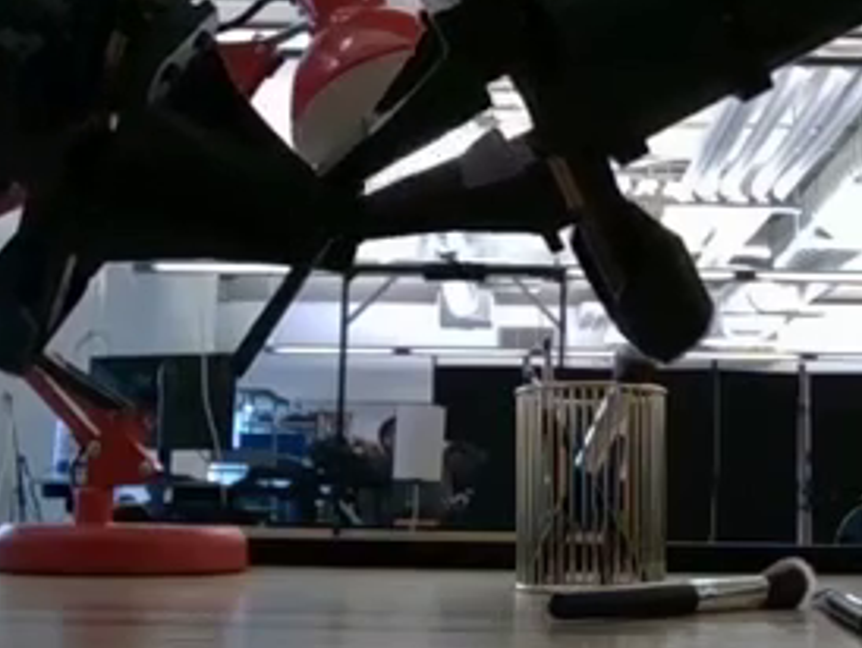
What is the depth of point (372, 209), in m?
0.318
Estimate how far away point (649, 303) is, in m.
0.331
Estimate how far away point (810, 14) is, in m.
0.299
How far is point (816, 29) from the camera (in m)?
0.306
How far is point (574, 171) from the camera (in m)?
0.333
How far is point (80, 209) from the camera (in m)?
0.296
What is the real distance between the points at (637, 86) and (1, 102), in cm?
17.3
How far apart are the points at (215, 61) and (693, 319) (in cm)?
16.9
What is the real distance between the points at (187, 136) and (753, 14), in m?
0.162
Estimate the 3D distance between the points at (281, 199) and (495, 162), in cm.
6.8
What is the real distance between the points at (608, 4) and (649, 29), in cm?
1.4
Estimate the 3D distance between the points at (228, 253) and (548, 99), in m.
0.109
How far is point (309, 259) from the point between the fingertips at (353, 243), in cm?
1.5
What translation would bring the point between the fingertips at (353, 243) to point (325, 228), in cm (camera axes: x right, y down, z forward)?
-0.6, -0.2, -1.4
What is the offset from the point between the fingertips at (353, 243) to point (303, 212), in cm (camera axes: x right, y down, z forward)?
-1.2, -0.6, -2.0
